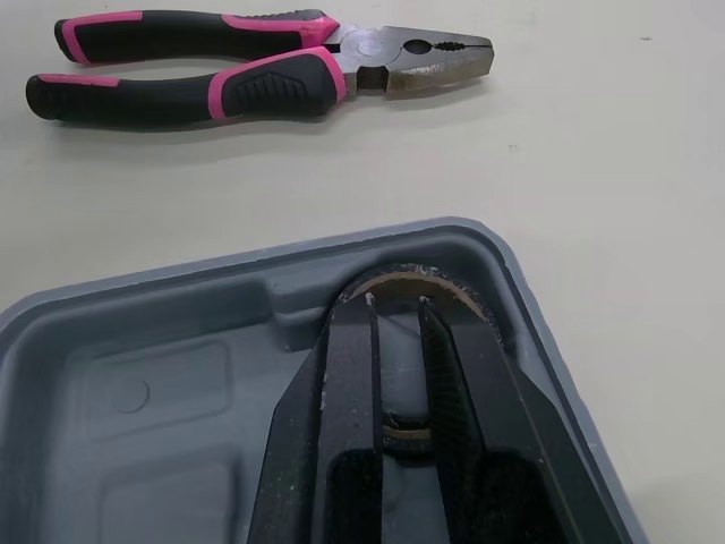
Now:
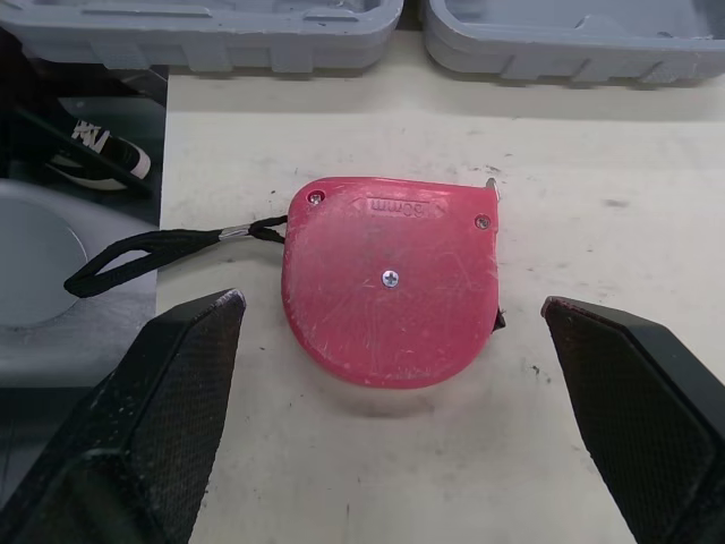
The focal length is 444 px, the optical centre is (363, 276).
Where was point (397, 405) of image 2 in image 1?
out of view
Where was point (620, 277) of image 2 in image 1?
out of view
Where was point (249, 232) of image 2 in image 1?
out of view
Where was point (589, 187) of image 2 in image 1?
out of view
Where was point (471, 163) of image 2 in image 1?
out of view
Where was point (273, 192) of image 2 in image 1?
out of view
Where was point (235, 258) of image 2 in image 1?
out of view
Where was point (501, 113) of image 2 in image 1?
out of view
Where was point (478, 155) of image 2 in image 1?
out of view
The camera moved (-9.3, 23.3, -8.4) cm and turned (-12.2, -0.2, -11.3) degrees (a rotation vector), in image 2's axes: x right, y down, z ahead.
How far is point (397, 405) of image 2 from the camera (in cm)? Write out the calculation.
Same point in image 1: out of view, so can't triangulate
Depth ≈ 11.8 cm
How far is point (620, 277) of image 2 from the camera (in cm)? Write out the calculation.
Same point in image 1: out of view, so can't triangulate
Depth ≈ 13.6 cm
